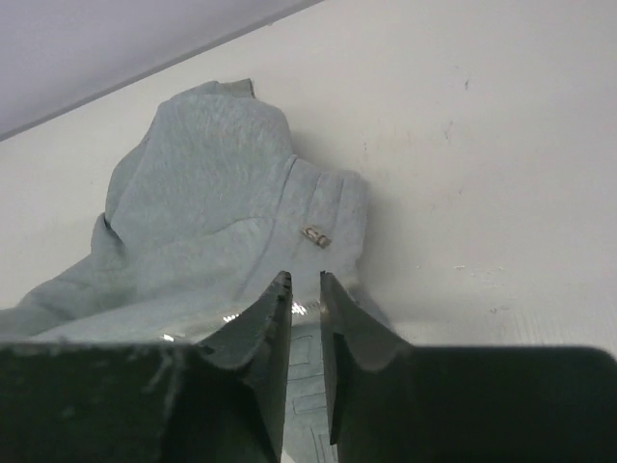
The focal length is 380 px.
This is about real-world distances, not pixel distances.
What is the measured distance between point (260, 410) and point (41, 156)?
33.65 inches

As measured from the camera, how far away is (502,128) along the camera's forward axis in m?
0.37

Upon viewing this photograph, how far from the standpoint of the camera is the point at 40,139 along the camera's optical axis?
73.8 centimetres

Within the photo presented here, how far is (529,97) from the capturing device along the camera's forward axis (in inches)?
14.59

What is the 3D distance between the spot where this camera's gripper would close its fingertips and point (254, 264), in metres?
0.15

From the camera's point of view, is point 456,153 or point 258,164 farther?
point 456,153

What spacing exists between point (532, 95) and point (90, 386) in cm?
44.1

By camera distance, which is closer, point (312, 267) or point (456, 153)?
point (312, 267)

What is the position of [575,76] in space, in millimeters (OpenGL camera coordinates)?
(256, 152, -359)

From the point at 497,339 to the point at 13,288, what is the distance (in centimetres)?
73.4

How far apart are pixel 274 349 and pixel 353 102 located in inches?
16.84

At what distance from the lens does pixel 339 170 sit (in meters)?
0.44

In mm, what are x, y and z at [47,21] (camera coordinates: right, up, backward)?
(-392, 317, -555)

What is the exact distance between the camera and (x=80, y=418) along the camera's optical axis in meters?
0.03

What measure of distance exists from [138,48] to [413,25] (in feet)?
1.43

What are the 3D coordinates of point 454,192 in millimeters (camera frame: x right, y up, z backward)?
(145, 42, -375)

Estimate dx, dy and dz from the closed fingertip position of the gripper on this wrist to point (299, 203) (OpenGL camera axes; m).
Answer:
(-0.007, 0.042, -0.146)

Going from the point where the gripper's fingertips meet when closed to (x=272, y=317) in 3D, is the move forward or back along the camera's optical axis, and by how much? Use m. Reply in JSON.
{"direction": "back", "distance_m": 0.054}

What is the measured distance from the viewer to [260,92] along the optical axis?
1.722 feet

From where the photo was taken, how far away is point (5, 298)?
633 mm

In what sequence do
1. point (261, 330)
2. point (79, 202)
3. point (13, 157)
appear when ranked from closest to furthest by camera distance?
point (261, 330) → point (79, 202) → point (13, 157)

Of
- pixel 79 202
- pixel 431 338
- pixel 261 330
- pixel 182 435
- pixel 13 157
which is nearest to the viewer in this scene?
pixel 182 435

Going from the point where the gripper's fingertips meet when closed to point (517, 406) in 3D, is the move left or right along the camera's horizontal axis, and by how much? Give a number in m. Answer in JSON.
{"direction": "right", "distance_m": 0.019}

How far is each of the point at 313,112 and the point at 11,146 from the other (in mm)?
706

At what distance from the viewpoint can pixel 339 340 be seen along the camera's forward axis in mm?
82

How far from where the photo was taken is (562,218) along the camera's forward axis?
0.33m

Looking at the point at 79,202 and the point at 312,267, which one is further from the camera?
the point at 79,202
